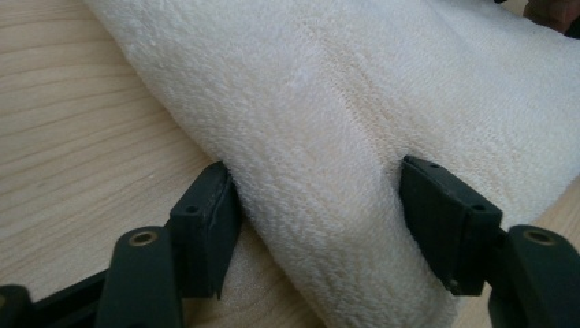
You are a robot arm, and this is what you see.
the spot at pixel (446, 134) distance from the spot at pixel (253, 38) (mm) ... 78
distance the spot at pixel (244, 40) to the spot at pixel (339, 287) (mm) ... 80
the towel seen at (328, 123) depth (from camera) (mm) ... 96
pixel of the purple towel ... Not in this picture
